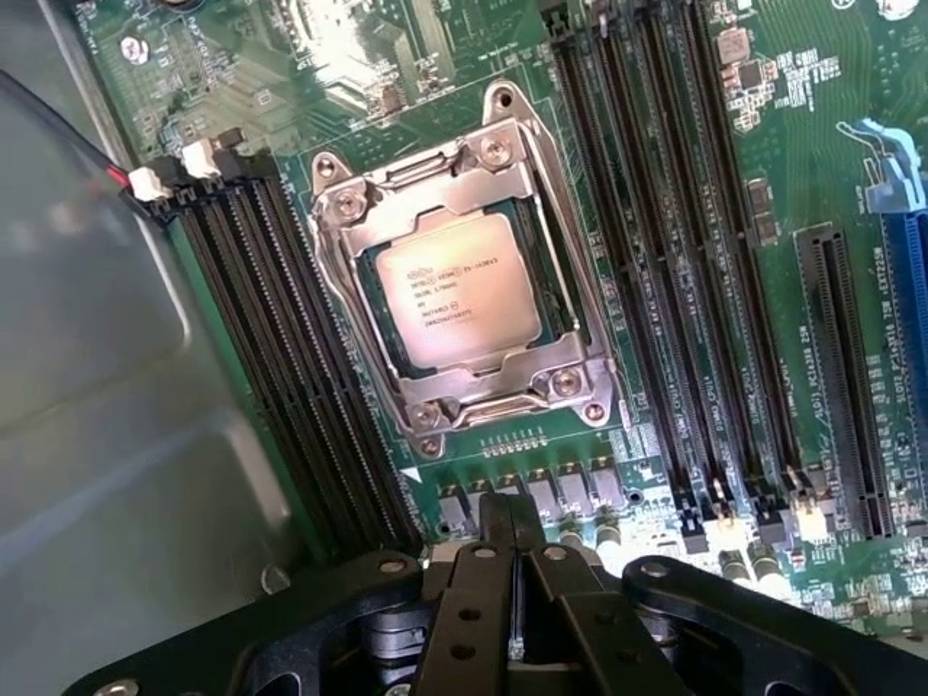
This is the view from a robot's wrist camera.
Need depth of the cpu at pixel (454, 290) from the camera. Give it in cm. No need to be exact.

17cm

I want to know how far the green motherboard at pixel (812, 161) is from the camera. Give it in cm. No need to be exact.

14cm

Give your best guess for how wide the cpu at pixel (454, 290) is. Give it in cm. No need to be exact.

4cm

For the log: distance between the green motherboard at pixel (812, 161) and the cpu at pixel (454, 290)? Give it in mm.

100mm

